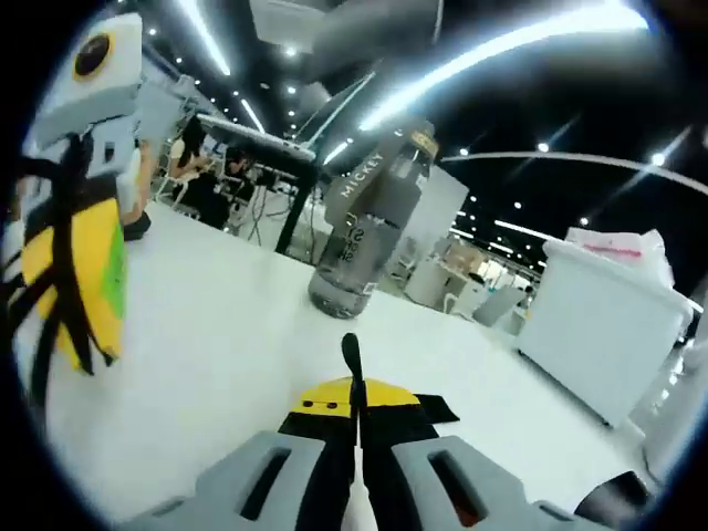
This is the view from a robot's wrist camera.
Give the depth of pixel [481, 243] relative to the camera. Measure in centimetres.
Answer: About 508.6 cm
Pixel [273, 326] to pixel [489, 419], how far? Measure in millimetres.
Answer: About 220 mm
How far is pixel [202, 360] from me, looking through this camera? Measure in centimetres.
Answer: About 10.7 cm
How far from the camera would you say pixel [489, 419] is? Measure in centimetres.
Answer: About 16.6 cm
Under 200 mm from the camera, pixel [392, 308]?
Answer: No
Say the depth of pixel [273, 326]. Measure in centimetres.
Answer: About 18.1 cm
